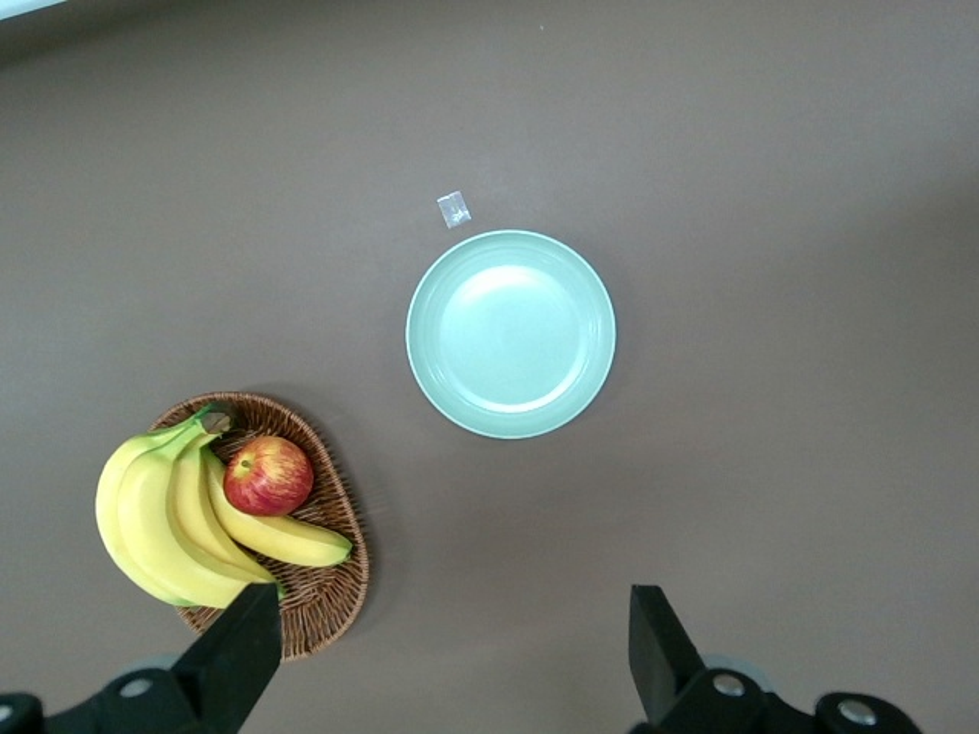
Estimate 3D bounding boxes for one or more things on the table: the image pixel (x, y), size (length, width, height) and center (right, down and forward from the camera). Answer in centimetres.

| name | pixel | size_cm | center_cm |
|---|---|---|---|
| turquoise plate | [510, 334] | [19.3, 19.3, 1.9] | [2.1, -3.0, 57.5] |

